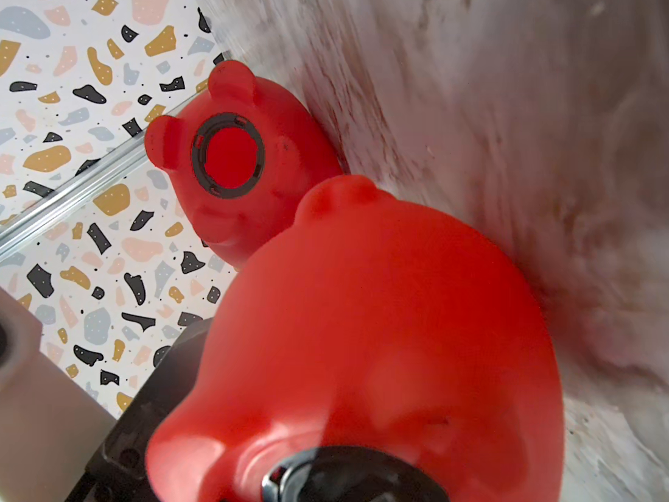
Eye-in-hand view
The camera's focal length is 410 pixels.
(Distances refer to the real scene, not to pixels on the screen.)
Question: Work out how far point x=572, y=142 is from point x=67, y=429.
Answer: 19.5 cm

Question: What depth does the camera see point x=364, y=37 at?
Answer: 12.8 cm

Question: Checking: how far is point x=67, y=429 from my camera right now?
Answer: 16.5 cm

Question: When you look at this picture and think about how far things are from the camera, which would you say is nearer, point x=355, y=52 or point x=572, y=142?
Answer: Point x=572, y=142

Question: Give the depth of point x=85, y=162 relative to the camera.
Answer: 74.5 cm

